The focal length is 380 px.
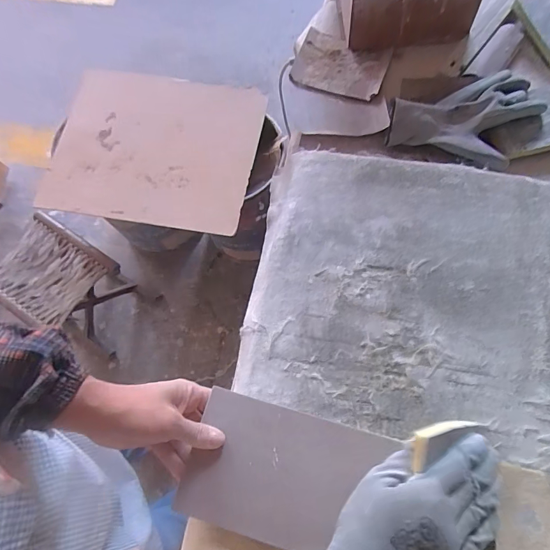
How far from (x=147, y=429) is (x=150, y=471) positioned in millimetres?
909

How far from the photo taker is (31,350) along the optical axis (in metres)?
0.313

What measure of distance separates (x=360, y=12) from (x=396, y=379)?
51.1cm

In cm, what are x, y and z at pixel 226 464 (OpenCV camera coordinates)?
(-4.8, 18.7, 36.8)

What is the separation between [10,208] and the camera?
176.3 centimetres

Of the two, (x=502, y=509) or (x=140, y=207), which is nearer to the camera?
(x=502, y=509)

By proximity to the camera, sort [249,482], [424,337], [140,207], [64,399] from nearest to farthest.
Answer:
1. [64,399]
2. [249,482]
3. [424,337]
4. [140,207]

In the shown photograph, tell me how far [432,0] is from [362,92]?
142mm

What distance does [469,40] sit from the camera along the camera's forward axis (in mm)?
577

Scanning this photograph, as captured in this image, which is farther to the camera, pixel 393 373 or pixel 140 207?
pixel 140 207

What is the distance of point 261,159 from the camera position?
113.0 centimetres

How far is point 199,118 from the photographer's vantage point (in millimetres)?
1188

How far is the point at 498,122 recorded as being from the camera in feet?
1.632

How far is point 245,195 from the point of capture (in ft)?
3.404

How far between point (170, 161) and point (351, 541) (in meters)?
1.026

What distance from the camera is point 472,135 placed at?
500 millimetres

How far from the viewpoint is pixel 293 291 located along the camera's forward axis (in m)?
0.438

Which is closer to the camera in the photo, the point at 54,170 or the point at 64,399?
the point at 64,399

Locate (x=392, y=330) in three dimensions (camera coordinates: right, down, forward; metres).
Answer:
(0.129, 0.062, 0.405)

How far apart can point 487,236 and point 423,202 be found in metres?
0.084

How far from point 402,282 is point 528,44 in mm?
439

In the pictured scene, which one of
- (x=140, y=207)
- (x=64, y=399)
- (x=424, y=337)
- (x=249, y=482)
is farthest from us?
(x=140, y=207)

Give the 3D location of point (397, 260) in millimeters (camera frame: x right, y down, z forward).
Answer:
(142, -16, 435)
